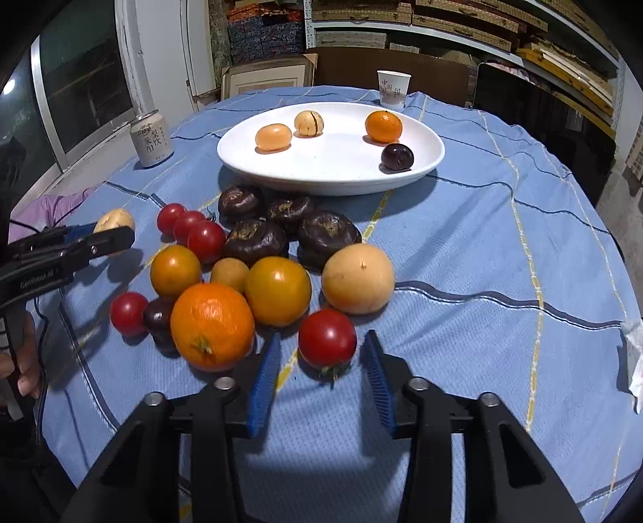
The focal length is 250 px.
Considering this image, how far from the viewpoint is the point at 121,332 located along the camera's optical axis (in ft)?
0.399

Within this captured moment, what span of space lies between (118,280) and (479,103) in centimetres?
143.2

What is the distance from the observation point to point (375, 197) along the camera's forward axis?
216mm

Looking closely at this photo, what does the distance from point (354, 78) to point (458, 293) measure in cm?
138.4

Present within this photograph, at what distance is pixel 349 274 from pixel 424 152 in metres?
0.209

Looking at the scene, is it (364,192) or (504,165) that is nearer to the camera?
(364,192)

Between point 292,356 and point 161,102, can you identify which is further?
point 161,102

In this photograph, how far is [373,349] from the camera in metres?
0.104

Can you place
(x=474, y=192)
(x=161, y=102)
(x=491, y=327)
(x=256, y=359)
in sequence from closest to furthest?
(x=256, y=359)
(x=491, y=327)
(x=474, y=192)
(x=161, y=102)

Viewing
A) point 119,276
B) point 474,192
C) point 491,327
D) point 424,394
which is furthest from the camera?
point 474,192

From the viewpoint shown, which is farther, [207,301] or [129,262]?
[129,262]

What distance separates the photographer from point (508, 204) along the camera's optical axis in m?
0.209

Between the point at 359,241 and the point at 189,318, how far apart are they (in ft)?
0.368

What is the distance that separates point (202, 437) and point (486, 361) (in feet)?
0.473

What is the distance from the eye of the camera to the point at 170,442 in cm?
5.5

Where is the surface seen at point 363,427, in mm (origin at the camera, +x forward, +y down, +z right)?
(101, 73, 20)

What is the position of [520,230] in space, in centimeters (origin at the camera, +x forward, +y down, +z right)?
(18.9, -4.4, 20.0)

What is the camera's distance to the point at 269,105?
46.1 cm

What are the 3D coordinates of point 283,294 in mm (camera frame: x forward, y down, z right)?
(122, 10, -20)

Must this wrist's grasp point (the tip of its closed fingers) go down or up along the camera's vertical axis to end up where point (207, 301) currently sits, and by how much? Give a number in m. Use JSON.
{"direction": "up", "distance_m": 0.024}

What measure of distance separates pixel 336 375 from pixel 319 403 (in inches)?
0.66

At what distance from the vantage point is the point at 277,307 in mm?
122

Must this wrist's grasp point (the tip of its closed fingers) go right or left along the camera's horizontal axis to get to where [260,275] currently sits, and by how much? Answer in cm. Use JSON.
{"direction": "left", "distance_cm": 3.3}

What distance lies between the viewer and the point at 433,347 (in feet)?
0.415

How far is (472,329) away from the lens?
130 millimetres

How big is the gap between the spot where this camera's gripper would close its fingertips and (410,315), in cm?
5.4

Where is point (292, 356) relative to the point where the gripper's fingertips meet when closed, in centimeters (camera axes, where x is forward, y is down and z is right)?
(0.0, 0.8, -1.8)
